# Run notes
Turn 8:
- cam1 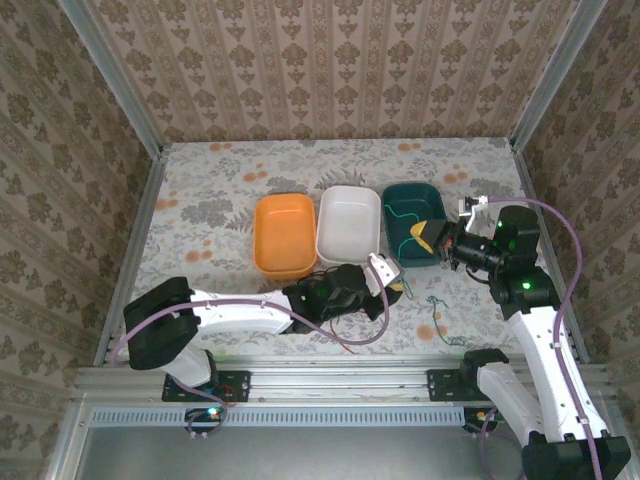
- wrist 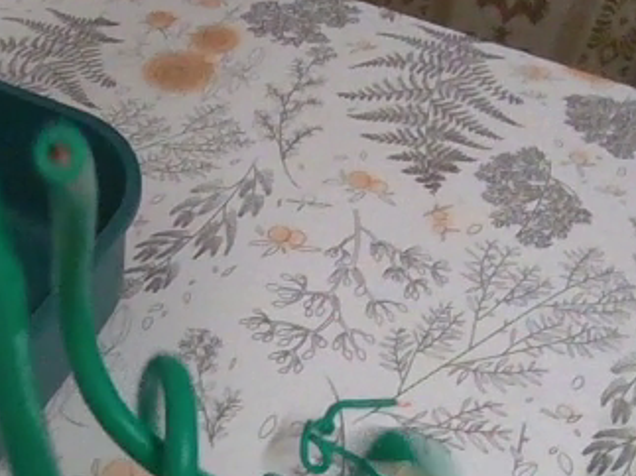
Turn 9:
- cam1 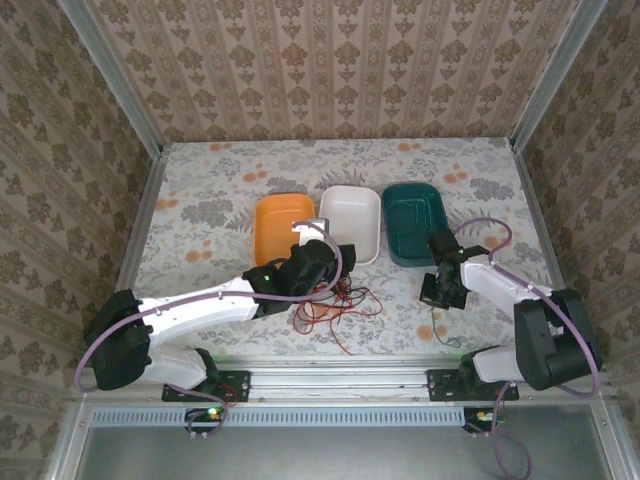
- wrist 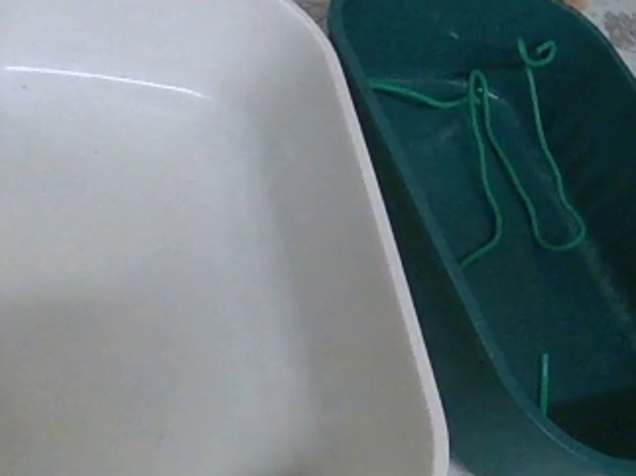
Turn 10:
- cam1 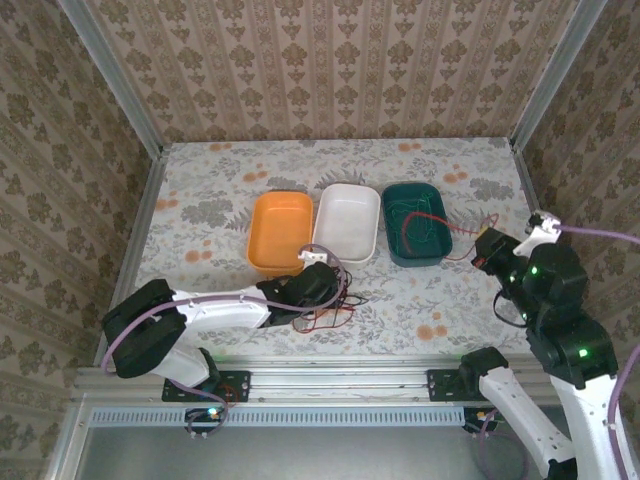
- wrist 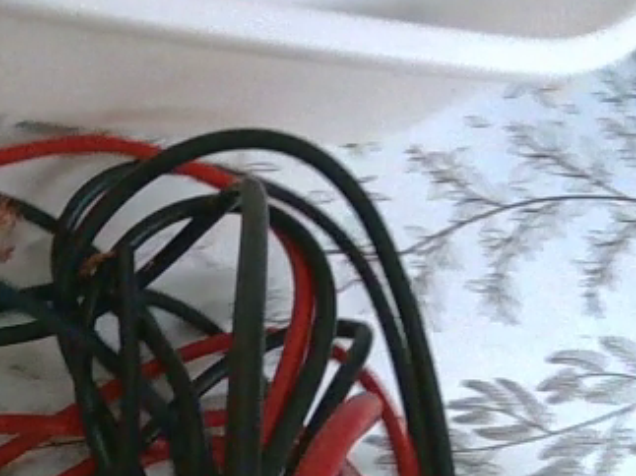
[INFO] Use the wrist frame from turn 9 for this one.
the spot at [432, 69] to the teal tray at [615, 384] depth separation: 6 cm
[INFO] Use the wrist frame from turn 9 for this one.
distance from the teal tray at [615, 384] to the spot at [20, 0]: 31 cm
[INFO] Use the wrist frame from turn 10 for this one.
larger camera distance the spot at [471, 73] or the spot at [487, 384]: The spot at [487, 384]
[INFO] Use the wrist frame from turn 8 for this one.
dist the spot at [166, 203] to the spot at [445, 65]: 20 cm
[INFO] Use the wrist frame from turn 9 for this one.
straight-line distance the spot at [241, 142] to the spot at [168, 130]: 3 cm
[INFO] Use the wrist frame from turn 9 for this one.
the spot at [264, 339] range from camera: 30 cm
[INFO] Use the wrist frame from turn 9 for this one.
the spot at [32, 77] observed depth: 33 cm
